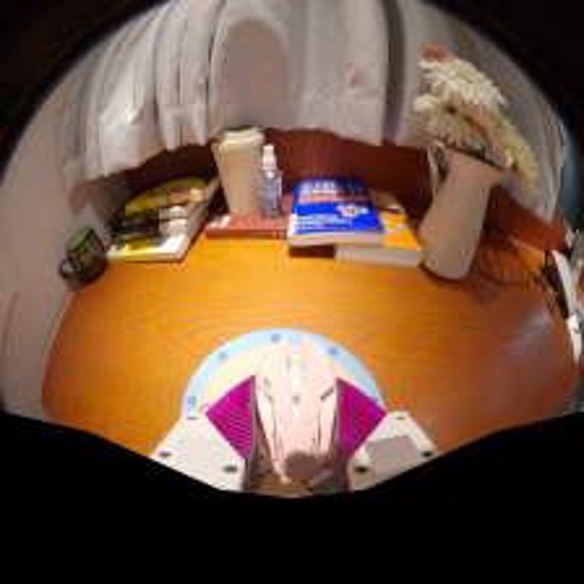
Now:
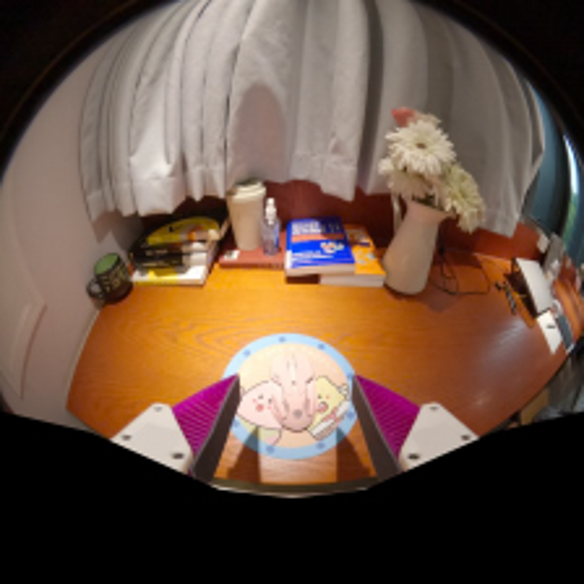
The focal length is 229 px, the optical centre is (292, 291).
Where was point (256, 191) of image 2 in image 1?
[250, 137]
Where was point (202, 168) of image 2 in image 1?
[177, 111]
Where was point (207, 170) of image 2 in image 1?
[183, 113]
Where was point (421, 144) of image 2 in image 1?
[466, 79]
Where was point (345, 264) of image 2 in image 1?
[370, 232]
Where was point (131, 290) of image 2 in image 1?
[105, 268]
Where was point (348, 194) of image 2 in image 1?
[373, 136]
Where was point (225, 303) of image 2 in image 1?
[205, 283]
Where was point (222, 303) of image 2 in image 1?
[202, 283]
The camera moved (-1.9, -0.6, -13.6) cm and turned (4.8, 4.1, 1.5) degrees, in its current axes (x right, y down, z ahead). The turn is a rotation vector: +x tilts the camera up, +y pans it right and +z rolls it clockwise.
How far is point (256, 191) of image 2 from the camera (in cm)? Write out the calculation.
Match in image 1: (250, 137)
Lens distortion: too large to triangulate
Depth by eye ≈ 45.0 cm
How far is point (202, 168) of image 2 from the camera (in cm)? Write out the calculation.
Match in image 1: (177, 111)
Lens distortion: too large to triangulate
Depth by eye ≈ 35.1 cm
